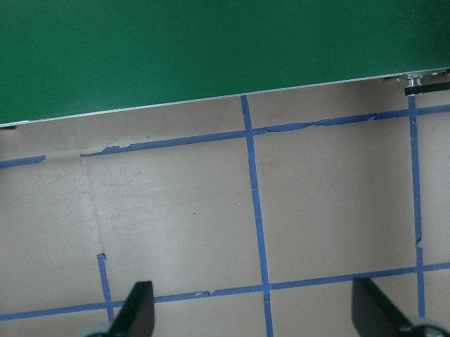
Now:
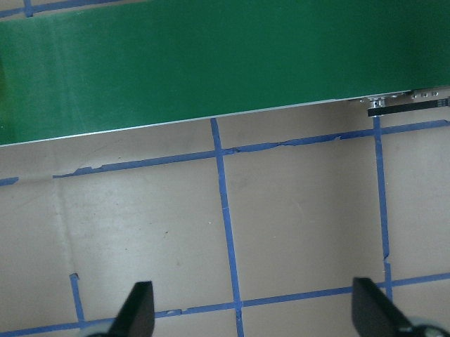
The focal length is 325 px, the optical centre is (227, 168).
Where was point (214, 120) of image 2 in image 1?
[244, 98]
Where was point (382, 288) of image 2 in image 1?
[413, 273]
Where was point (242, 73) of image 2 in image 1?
[279, 47]
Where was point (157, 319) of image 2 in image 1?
[183, 301]
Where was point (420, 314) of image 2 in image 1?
out of view
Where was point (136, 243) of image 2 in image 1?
[163, 224]
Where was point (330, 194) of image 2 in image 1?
[363, 176]
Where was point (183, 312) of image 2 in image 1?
[210, 293]
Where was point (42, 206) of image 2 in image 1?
[70, 185]
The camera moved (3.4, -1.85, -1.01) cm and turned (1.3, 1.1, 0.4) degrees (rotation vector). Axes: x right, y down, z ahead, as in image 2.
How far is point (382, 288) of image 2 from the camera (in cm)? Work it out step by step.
Match in image 1: (413, 273)
Lens distortion: small
Corrected for the turn = (413, 273) rotated by (-1.3, -1.1, -0.4) degrees = (407, 279)
Disparity in x = 407 - 382 = 25 px
Pixels from centre = 407 - 227 = 180 px
Depth = (focal length × move right - pixels from centre × move ahead) / disparity = (325 × 3.4 - 180 × (-1.01)) / 25 = (1105 - (-181.8)) / 25 = 1286.8 / 25 = 51.5 cm
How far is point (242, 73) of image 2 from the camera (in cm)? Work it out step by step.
Match in image 1: (279, 47)
Lens distortion: small
Corrected for the turn = (279, 47) rotated by (-1.3, -1.1, -0.4) degrees = (271, 55)
Disparity in x = 271 - 242 = 29 px
Pixels from centre = 271 - 227 = 44 px
Depth = (focal length × move right - pixels from centre × move ahead) / disparity = (325 × 3.4 - 44 × (-1.01)) / 29 = (1105 - (-44.44)) / 29 = 1149.44 / 29 = 39.6 cm
